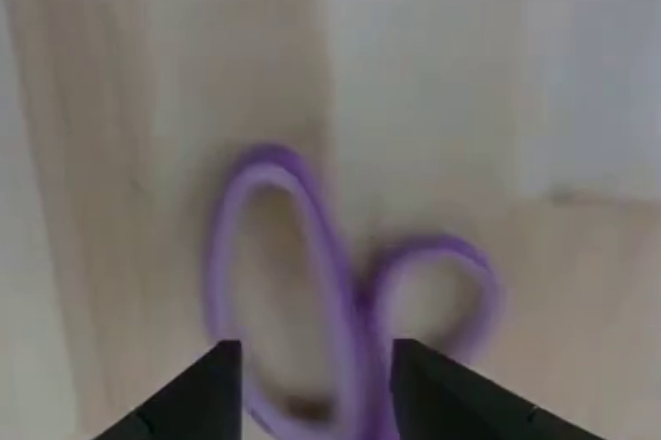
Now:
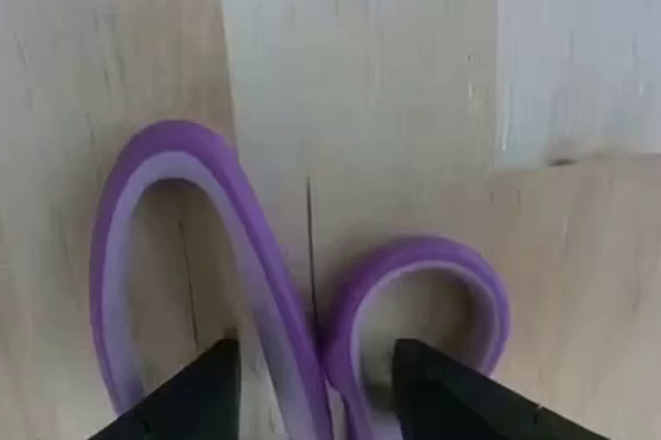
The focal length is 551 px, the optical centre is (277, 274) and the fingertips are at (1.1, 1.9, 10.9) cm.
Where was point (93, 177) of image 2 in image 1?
[218, 178]
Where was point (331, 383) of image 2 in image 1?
[371, 337]
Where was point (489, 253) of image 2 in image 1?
[500, 256]
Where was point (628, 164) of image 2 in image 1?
[609, 206]
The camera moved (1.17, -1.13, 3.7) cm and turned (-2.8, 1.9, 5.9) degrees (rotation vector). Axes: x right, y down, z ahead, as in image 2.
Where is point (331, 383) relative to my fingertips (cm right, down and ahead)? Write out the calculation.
Match in image 1: (371, 337)
Lens distortion: small
Without the rotation = (371, 337) rotated by (2.8, -1.9, -5.9) degrees = (357, 301)
Disparity in y = 301 − 383 = -82 px
Pixels from centre = 301 − 274 = 27 px
Depth = (focal length × move down − pixels from centre × move ahead) ÷ disparity = (551 × (-1.13) − 27 × 3.7) ÷ (-82) = (-622.63 − 99.9) ÷ (-82) = -722.53 ÷ (-82) = 8.8 cm
Right of the camera = (x − centre x) × depth ÷ focal length = (331 − 277) × 8.8 ÷ 551 = 0.9 cm
Down from the camera = (y − centre y) × depth ÷ focal length = (383 − 274) × 8.8 ÷ 551 = 1.7 cm
From the fingertips = (right, down, depth) − fingertips = (0.9, 1.7, 8.8) − (1.1, 1.9, 10.9) = (-0.2, -0.2, -2.1) cm
Would closing now pinch that exact spot? yes
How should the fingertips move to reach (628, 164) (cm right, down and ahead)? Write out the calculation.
Match in image 1: (609, 206)
Lens distortion: small
Without the rotation = (609, 206) rotated by (2.8, -1.9, -5.9) degrees = (577, 147)
Disparity in x = 577 − 628 = -51 px
Pixels from centre = 577 − 277 = 300 px
Depth = (focal length × move right − pixels from centre × move ahead) ÷ disparity = (551 × 1.17 − 300 × 3.7) ÷ (-51) = (644.67 − 1110) ÷ (-51) = -465.33 ÷ (-51) = 9.1 cm
Right of the camera = (x − centre x) × depth ÷ focal length = (628 − 277) × 9.1 ÷ 551 = 5.8 cm
Down from the camera = (y − centre y) × depth ÷ focal length = (164 − 274) × 9.1 ÷ 551 = -1.8 cm
From the fingertips = (right, down, depth) − fingertips = (5.8, -1.8, 9.1) − (1.1, 1.9, 10.9) = (4.7, -3.7, -1.8) cm
Would closing now pinch that exact spot? no
